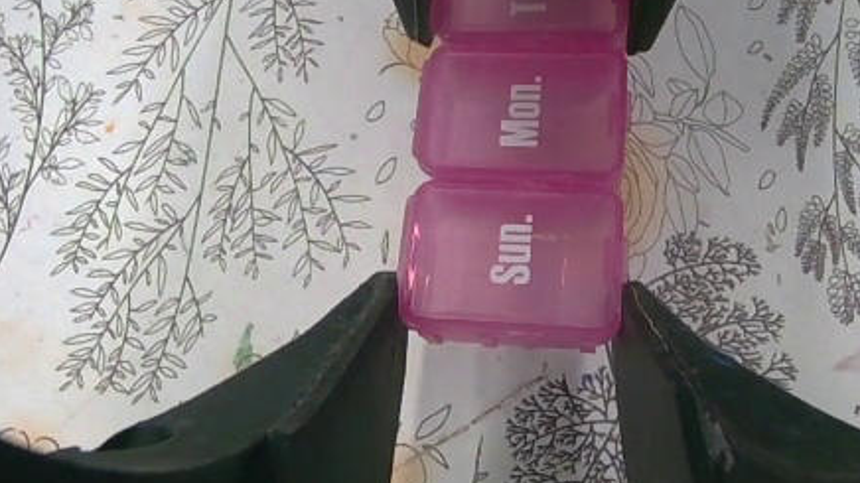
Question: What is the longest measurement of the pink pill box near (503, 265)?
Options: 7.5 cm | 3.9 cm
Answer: 3.9 cm

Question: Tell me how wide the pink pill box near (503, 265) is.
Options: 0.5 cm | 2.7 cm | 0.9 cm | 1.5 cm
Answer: 2.7 cm

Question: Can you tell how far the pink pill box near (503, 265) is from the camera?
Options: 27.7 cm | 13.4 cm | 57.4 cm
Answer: 13.4 cm

